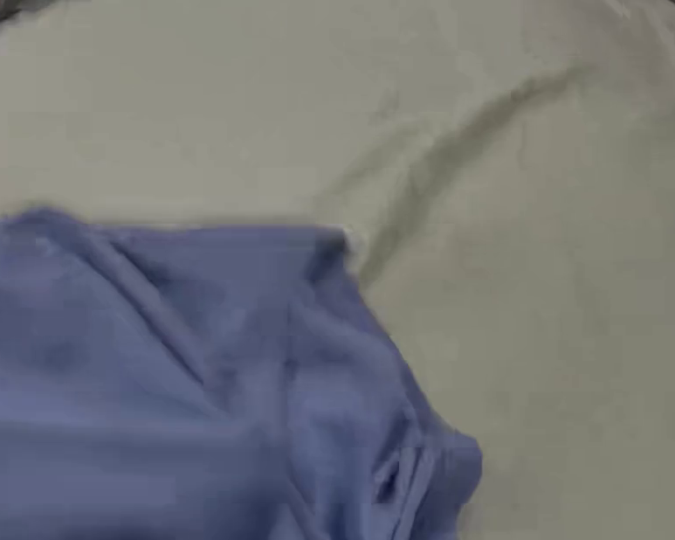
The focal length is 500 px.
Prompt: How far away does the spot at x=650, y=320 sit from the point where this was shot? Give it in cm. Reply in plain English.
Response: The range from the camera to the spot at x=650, y=320 is 19.4 centimeters.

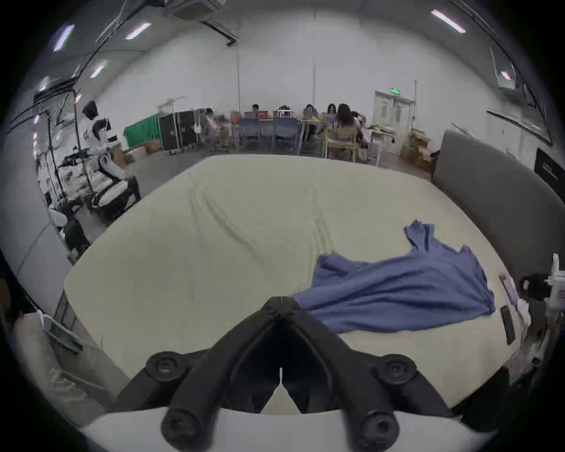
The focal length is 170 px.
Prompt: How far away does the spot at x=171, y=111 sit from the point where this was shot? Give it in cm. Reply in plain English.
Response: The range from the camera to the spot at x=171, y=111 is 499.5 centimeters.

